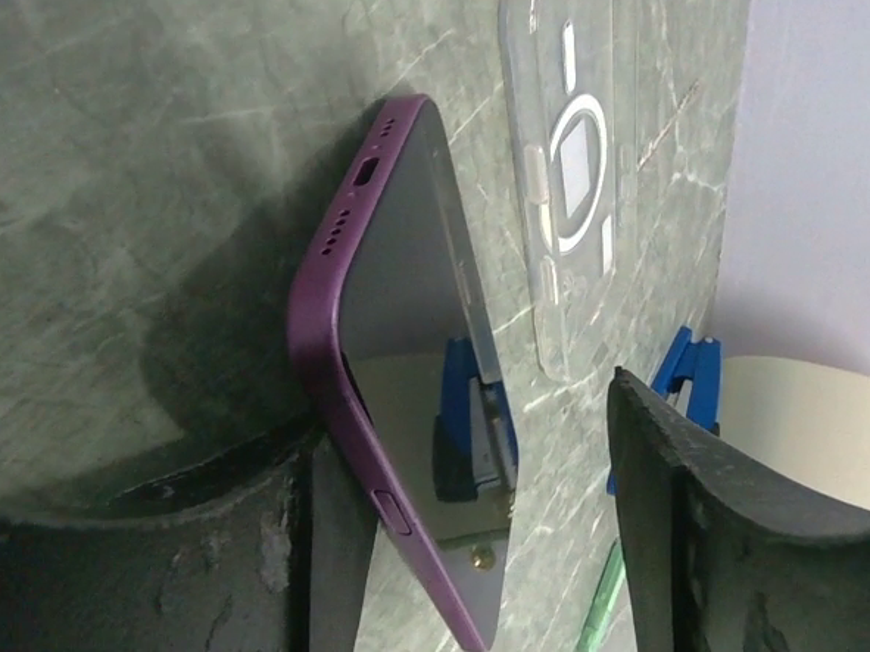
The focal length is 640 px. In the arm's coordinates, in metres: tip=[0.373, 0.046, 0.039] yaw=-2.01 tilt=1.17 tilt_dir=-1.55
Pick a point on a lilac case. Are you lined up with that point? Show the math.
Lilac case: at (331, 253)
Spot straight below the gripper: (464, 367)
Gap right in the picture ≈ -0.041 m
Gap up in the picture ≈ 0.045 m
Picture right, in the arm's axes = (cos(yaw), sin(yaw)) = (cos(-2.01), sin(-2.01)) = (-0.425, -0.905)
Picture up, in the arm's axes = (-sin(yaw), cos(yaw)) = (0.905, -0.425)
Move = gap right × picture right + gap up × picture up = -0.041 × (-0.425, -0.905) + 0.045 × (0.905, -0.425) = (0.058, 0.018) m
Target = tip + move = (0.373, 0.046) + (0.058, 0.018) = (0.431, 0.064) m
Length of the move = √(0.058² + 0.018²) = 0.061 m
Lined up (within 0.02 m)? 0.061 ≥ 0.02, so no
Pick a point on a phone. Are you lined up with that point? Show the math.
Phone: at (387, 321)
Spot straight below the gripper: (464, 367)
Gap right in the picture ≈ -0.033 m
Gap up in the picture ≈ 0.030 m
Picture right, in the arm's axes = (cos(yaw), sin(yaw)) = (cos(-2.01), sin(-2.01)) = (-0.425, -0.905)
Picture up, in the arm's axes = (-sin(yaw), cos(yaw)) = (0.905, -0.425)
Move = gap right × picture right + gap up × picture up = -0.033 × (-0.425, -0.905) + 0.030 × (0.905, -0.425) = (0.041, 0.017) m
Target = tip + move = (0.373, 0.046) + (0.041, 0.017) = (0.414, 0.063) m
Length of the move = √(0.041² + 0.017²) = 0.044 m
Lined up (within 0.02 m)? 0.044 ≥ 0.02, so no
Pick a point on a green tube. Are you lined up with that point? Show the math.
Green tube: at (599, 607)
Spot straight below the gripper: (464, 367)
Gap right in the picture ≈ 0.194 m
Gap up in the picture ≈ -0.320 m
Picture right, in the arm's axes = (cos(yaw), sin(yaw)) = (cos(-2.01), sin(-2.01)) = (-0.425, -0.905)
Picture up, in the arm's axes = (-sin(yaw), cos(yaw)) = (0.905, -0.425)
Move = gap right × picture right + gap up × picture up = 0.194 × (-0.425, -0.905) + (-0.320) × (0.905, -0.425) = (-0.372, -0.040) m
Target = tip + move = (0.373, 0.046) + (-0.372, -0.040) = (0.001, 0.006) m
Length of the move = √((-0.372)² + (-0.040)²) = 0.374 m
Lined up (within 0.02 m)? 0.374 ≥ 0.02, so no
